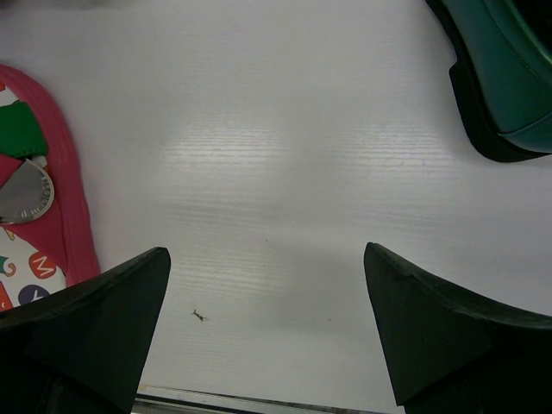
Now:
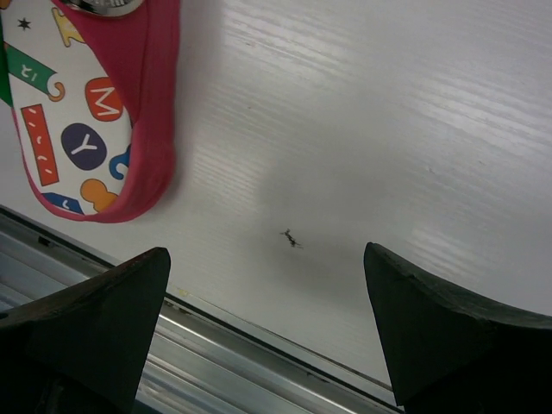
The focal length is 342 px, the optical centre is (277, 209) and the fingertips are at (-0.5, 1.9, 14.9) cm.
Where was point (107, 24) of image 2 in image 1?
[34, 223]
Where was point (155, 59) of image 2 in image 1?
[72, 229]
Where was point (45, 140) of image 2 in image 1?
[7, 303]
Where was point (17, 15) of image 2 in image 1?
out of view
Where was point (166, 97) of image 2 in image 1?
[87, 249]
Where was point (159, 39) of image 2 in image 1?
[72, 216]
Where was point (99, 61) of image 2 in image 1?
[33, 245]
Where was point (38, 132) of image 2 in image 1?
[2, 300]
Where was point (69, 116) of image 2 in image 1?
[21, 283]
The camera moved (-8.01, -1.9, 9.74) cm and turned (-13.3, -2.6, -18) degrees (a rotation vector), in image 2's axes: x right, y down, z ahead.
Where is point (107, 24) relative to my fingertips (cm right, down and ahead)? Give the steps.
Same point in image 1: (34, 223)
Lens distortion: small
With the camera's turn undone = (34, 223) rotated by (13.3, 2.6, 18) degrees = (67, 70)
Disparity in y = 70 - 24 = 46 px
Pixels from centre = 70 - 209 = -139 px
Depth = (focal length * move down - pixels from centre * move ahead) / disparity = (342 * (-1.9) - (-139) * 9.74) / 46 = (-649.8 - (-1353.86)) / 46 = 704.06 / 46 = 15.3 cm
Right of the camera ≈ -7.8 cm
Down from the camera ≈ -8.4 cm
From the fingertips = (right, down, depth) - fingertips = (-7.8, -8.4, 15.3) - (-0.5, 1.9, 14.9) = (-7.3, -10.3, 0.4) cm
Between the fingers? no
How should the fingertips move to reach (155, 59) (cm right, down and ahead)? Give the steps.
Same point in image 1: (72, 229)
Lens distortion: small
With the camera's turn undone = (72, 229) rotated by (13.3, 2.6, 18) degrees = (102, 88)
Disparity in x = 102 - 155 = -53 px
Pixels from centre = 102 - 277 = -175 px
Depth = (focal length * move right - pixels from centre * move ahead) / disparity = (342 * (-8.01) - (-175) * 9.74) / (-53) = (-2739.42 - (-1704.5)) / (-53) = -1034.92 / (-53) = 19.5 cm
Right of the camera = (x - centre x) * depth / focal length = (155 - 277) * 19.5 / 342 = -7.0 cm
Down from the camera = (y - centre y) * depth / focal length = (59 - 209) * 19.5 / 342 = -8.6 cm
From the fingertips = (right, down, depth) - fingertips = (-7.0, -8.6, 19.5) - (-0.5, 1.9, 14.9) = (-6.5, -10.5, 4.6) cm
Between the fingers? no
